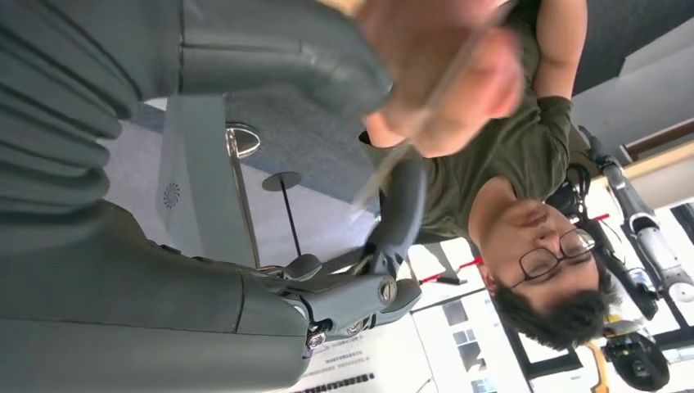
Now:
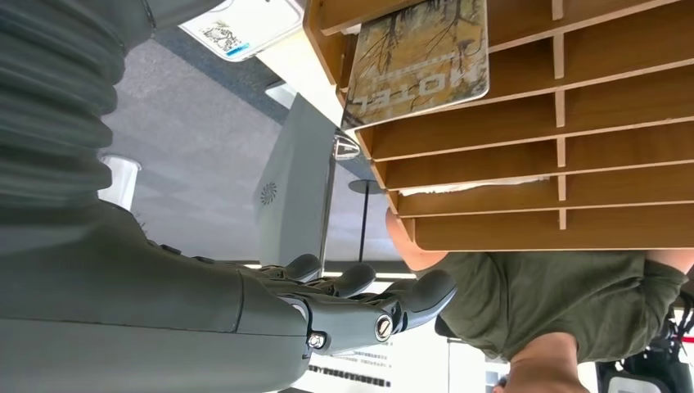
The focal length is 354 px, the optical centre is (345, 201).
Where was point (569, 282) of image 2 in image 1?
[484, 130]
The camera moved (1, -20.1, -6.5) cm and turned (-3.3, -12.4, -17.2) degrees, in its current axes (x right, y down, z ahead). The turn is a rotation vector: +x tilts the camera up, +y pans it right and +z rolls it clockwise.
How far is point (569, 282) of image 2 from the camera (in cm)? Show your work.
Same point in image 1: (484, 130)
Lens distortion: small
Corrected for the turn = (484, 130) rotated by (3.3, 12.4, 17.2) degrees = (605, 162)
Parallax in y = 162 - 282 = -120 px
Pixels from centre = 162 - 201 = -39 px
Depth = (focal length * move down - pixels from centre * move ahead) / parallax = (354 * (-20.1) - (-39) * (-6.5)) / (-120) = (-7115.4 - 253.5) / (-120) = -7368.9 / (-120) = 61.4 cm
